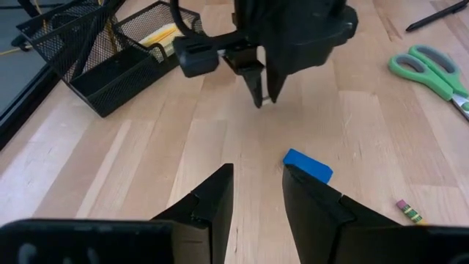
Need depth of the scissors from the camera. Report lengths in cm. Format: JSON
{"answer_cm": 30.7}
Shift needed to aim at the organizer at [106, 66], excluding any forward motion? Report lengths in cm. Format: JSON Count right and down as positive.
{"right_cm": -20.1, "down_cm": -3.1}
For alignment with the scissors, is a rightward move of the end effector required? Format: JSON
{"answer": true}
